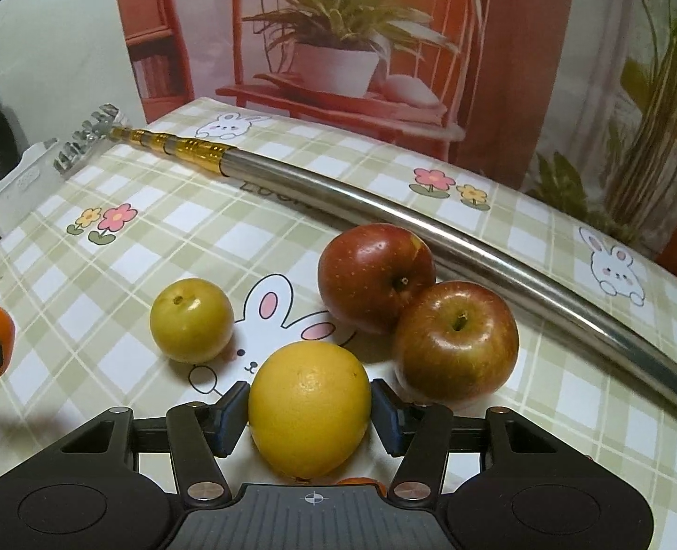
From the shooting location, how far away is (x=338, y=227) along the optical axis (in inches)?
10.62

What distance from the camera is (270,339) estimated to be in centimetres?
20.2

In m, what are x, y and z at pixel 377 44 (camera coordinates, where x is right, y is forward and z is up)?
(0.063, 0.446, 0.345)

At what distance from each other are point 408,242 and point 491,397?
101 mm

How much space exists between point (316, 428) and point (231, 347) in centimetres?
10.0

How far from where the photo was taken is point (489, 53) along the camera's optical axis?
0.386 meters

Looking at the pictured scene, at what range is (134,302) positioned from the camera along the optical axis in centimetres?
21.6

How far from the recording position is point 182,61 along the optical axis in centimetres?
58.3

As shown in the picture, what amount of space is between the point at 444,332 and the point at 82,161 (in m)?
0.540

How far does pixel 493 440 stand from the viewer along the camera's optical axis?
7.3 cm

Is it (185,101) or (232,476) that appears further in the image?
(185,101)

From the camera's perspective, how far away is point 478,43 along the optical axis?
1.255 feet

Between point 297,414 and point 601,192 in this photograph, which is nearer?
point 297,414

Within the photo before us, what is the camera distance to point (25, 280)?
0.752 ft

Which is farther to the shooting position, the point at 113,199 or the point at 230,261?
the point at 113,199

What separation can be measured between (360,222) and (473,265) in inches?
3.41

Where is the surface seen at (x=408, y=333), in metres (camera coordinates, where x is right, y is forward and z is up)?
(0.033, 0.162, -0.027)

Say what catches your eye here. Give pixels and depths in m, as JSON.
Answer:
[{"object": "yellow citrus", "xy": [310, 408], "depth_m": 0.117}]
